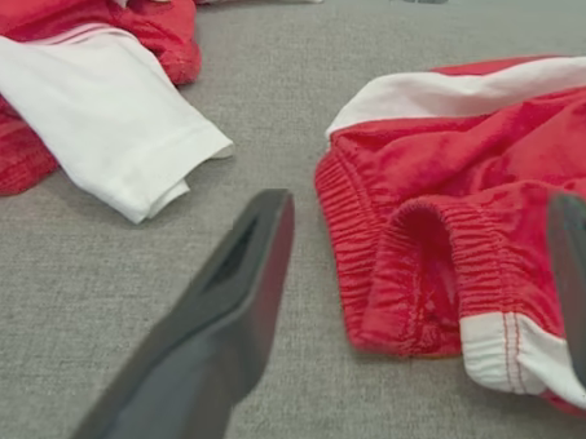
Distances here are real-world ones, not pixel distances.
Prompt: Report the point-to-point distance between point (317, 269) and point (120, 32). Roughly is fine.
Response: Around 0.16 m.

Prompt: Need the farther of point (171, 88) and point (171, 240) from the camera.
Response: Point (171, 88).

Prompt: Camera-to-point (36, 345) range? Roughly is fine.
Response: Around 0.21 m.

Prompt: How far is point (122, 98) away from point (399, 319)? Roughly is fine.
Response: Around 0.14 m.

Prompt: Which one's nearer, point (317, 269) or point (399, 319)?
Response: Point (399, 319).

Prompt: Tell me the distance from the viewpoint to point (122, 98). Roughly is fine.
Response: Around 0.25 m.

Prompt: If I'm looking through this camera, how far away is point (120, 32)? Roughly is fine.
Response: Around 0.30 m.

